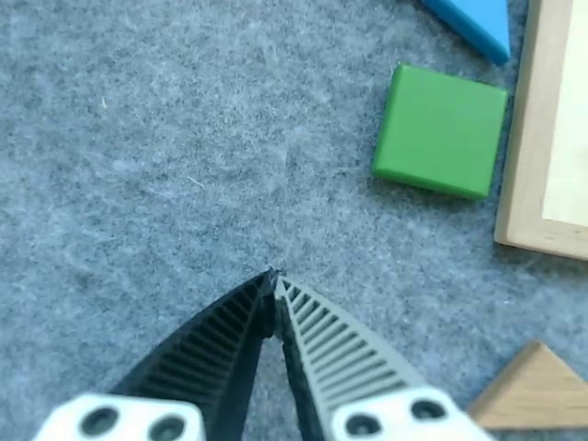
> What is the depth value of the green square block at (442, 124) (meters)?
0.126 meters
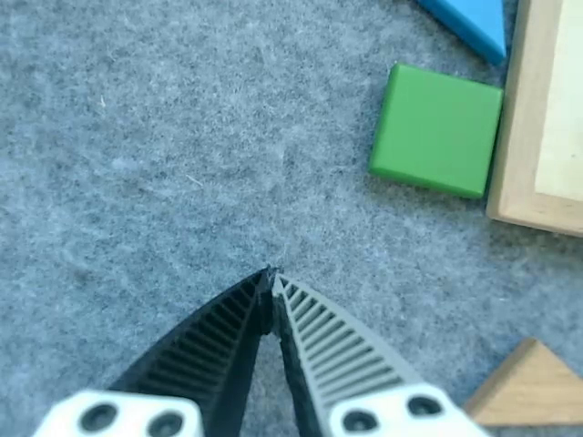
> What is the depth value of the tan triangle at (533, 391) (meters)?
0.120 meters
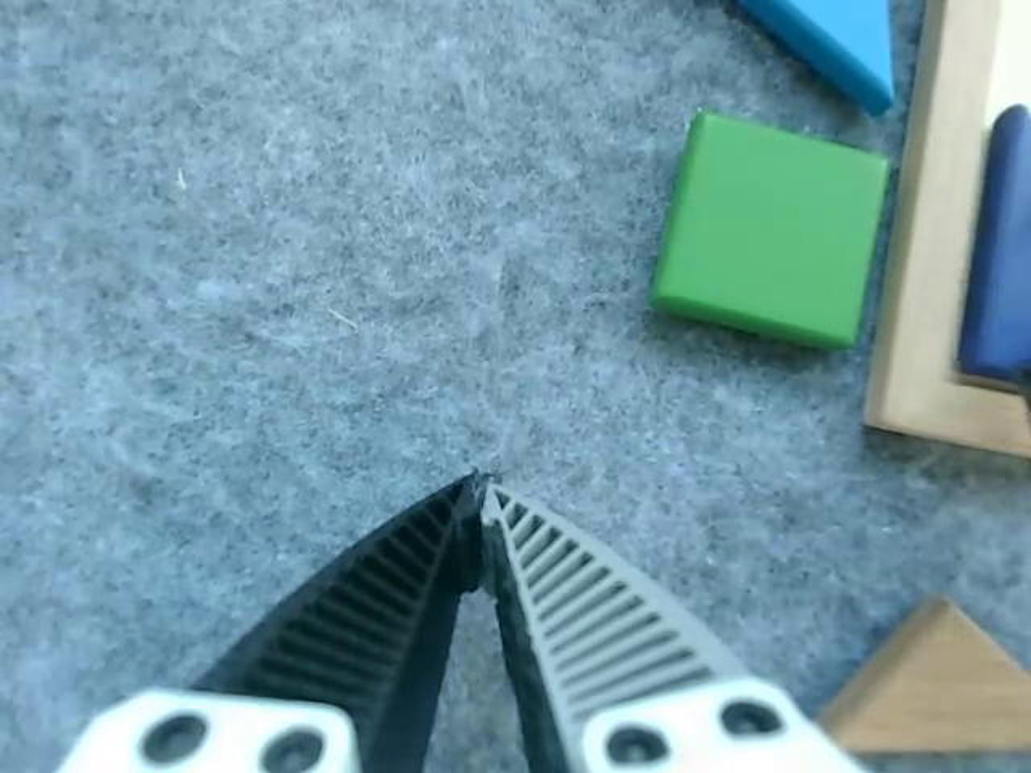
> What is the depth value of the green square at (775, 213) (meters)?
0.126 meters
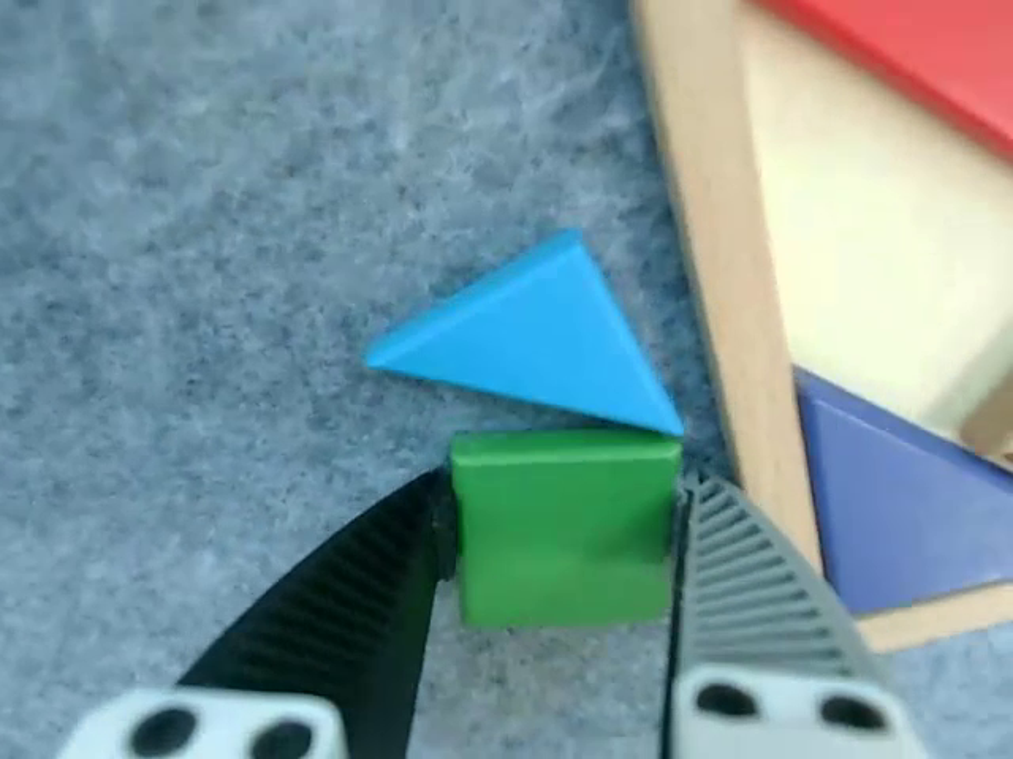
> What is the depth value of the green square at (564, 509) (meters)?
0.112 meters
